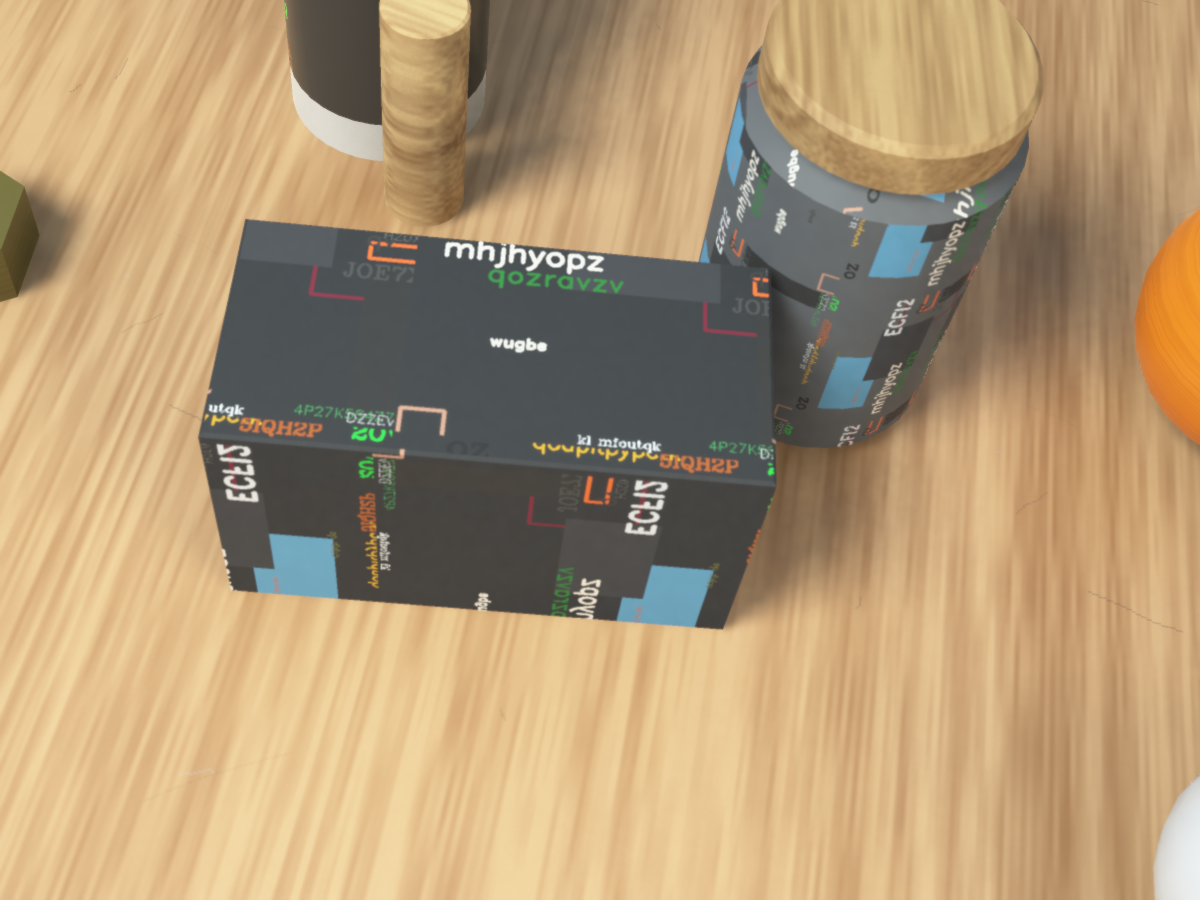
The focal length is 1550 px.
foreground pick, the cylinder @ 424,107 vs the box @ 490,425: The box.
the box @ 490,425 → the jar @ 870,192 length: 9.7 centimetres.
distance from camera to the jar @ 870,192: 33.6 centimetres.
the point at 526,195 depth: 45.9 centimetres.
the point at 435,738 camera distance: 36.4 centimetres.
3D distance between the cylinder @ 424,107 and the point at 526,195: 5.9 centimetres.
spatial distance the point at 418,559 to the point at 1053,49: 29.6 centimetres.
